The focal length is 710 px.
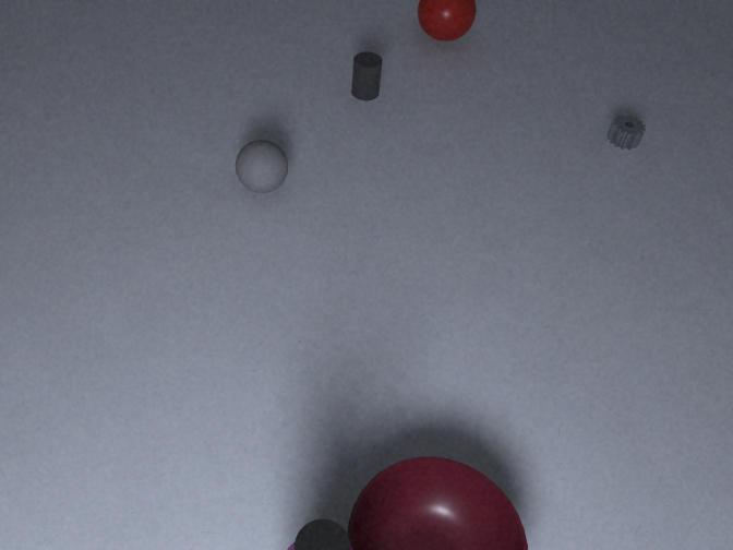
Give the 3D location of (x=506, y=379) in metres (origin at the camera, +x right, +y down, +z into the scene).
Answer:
(0.126, 0.094, 0.640)

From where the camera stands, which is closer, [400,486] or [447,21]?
[400,486]

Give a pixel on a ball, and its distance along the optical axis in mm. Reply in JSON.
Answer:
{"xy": [261, 166], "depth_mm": 732}

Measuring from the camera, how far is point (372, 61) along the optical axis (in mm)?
870

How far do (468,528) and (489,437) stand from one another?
3.46 inches

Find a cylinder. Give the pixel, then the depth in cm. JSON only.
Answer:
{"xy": [367, 75], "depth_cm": 86.9}

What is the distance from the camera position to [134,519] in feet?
1.74

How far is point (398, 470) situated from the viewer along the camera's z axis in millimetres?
528

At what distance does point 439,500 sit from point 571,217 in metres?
0.38

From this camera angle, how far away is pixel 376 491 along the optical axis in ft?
1.72

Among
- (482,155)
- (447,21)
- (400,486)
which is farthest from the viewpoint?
(447,21)

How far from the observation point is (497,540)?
0.52 m

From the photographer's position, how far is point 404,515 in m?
0.54

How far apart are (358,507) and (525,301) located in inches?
11.47

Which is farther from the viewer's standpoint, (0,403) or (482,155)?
(482,155)

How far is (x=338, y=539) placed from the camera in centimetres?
37.8

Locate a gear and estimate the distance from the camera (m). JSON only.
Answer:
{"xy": [626, 132], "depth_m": 0.856}

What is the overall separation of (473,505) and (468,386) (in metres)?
0.12

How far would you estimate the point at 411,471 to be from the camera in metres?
0.53

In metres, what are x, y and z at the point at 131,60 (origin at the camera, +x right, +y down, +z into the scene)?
(-0.308, -0.281, 0.918)
